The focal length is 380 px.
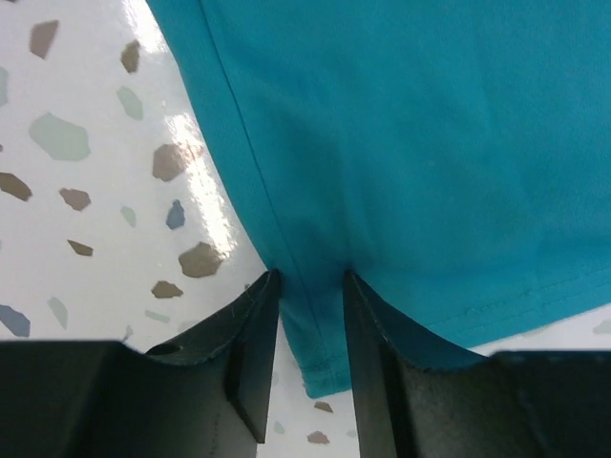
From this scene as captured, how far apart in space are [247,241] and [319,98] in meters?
0.060

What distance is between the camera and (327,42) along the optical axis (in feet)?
0.395

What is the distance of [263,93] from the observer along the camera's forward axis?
12.5 cm

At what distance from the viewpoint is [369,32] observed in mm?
119

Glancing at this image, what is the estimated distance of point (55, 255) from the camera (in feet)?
0.488

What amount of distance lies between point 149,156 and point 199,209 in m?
0.026

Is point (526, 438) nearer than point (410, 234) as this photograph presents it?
Yes

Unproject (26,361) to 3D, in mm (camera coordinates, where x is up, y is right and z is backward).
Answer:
(-11, -25, -33)

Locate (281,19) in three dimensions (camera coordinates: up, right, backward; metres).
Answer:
(0.068, -0.010, -0.118)

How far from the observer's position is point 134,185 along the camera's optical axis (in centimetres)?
13.9

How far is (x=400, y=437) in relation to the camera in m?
0.061

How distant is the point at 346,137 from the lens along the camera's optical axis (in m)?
0.131

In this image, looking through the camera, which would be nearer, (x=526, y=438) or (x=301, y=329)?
(x=526, y=438)

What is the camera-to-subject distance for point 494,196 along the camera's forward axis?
138 mm

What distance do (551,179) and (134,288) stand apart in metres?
0.168

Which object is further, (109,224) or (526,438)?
(109,224)

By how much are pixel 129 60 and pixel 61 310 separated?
4.20 inches

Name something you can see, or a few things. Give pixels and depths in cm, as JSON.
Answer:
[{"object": "teal cloth", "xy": [430, 143], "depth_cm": 13.3}]
